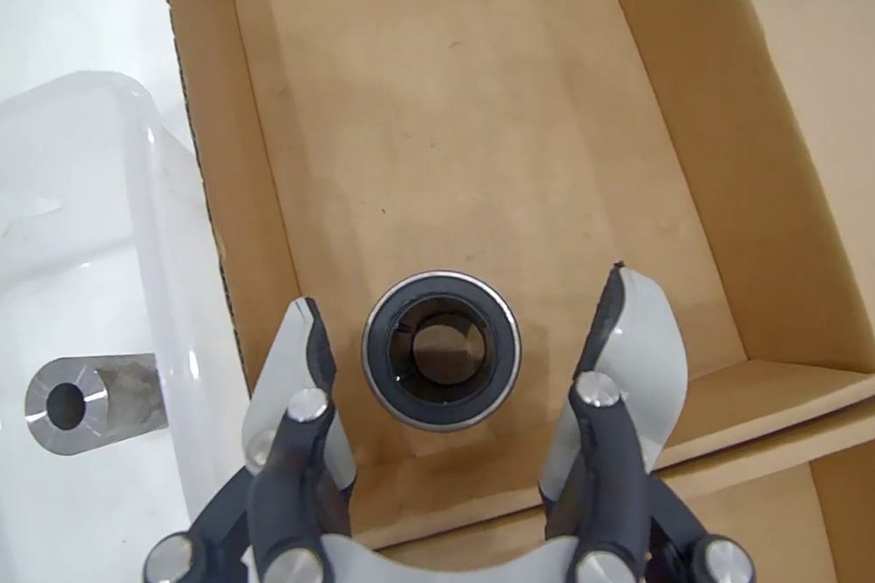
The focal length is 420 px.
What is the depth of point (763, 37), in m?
0.14
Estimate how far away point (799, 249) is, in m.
0.15
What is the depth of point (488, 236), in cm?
20.5
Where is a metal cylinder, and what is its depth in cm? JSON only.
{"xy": [92, 402], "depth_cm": 15.2}
